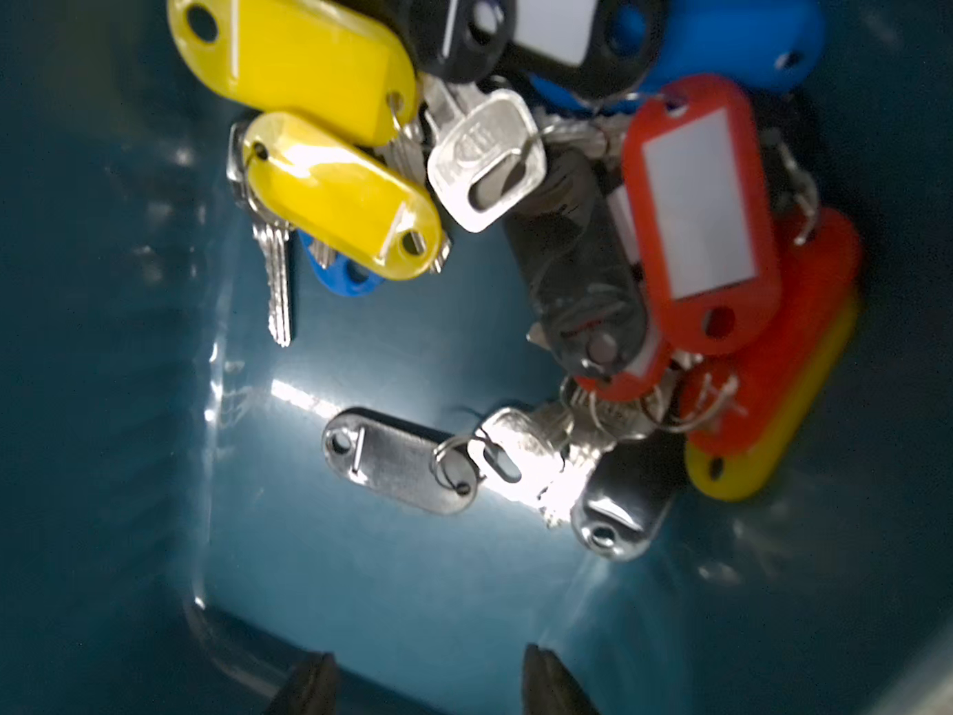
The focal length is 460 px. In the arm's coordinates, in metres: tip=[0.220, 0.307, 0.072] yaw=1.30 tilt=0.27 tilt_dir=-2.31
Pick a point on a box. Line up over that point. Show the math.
Box: pixel (66, 359)
Going straight down, the gripper lands at: (475, 527)
Gap right in the image: about -0.087 m
Gap up in the image: about 0.055 m
Image right, in the arm's axes = (cos(yaw), sin(yaw)) = (cos(1.30), sin(1.30)) = (0.267, 0.964)
Image up, in the arm's axes = (-sin(yaw), cos(yaw)) = (-0.964, 0.267)
Move = gap right * image right + gap up * image up = -0.087 * (0.267, 0.964) + 0.055 * (-0.964, 0.267) = (-0.076, -0.069) m
New position = tip + move = (0.220, 0.307) + (-0.076, -0.069) = (0.144, 0.238) m
Length of the move = sqrt((-0.076)^2 + (-0.069)^2) = 0.103 m
Already lined up (within 0.02 m)? 0.103 >= 0.02, so no
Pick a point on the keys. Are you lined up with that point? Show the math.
Keys: pixel (567, 214)
Going straight down, the gripper lands at: (475, 527)
Gap right in the image: about 0.018 m
Gap up in the image: about 0.083 m
Image right, in the arm's axes = (cos(yaw), sin(yaw)) = (cos(1.30), sin(1.30)) = (0.267, 0.964)
Image up, in the arm's axes = (-sin(yaw), cos(yaw)) = (-0.964, 0.267)
Move = gap right * image right + gap up * image up = 0.018 * (0.267, 0.964) + 0.083 * (-0.964, 0.267) = (-0.075, 0.040) m
New position = tip + move = (0.220, 0.307) + (-0.075, 0.040) = (0.145, 0.347) m
Length of the move = sqrt((-0.075)^2 + 0.040^2) = 0.085 m
Lined up (within 0.02 m)? 0.085 >= 0.02, so no
